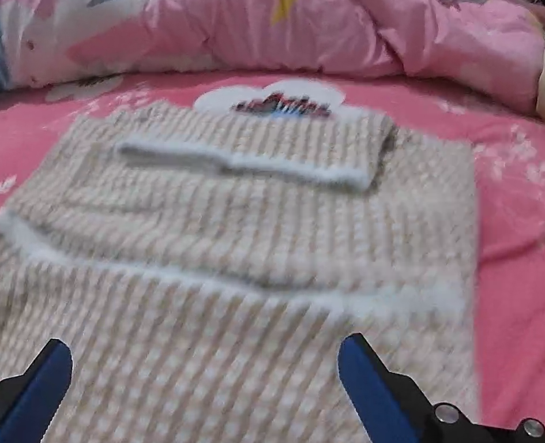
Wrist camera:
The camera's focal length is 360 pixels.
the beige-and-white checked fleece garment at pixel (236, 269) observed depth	22.2 cm
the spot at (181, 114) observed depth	36.0 cm
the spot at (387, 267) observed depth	22.1 cm
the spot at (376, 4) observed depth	44.8 cm
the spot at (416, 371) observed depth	16.9 cm
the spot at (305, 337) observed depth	19.1 cm
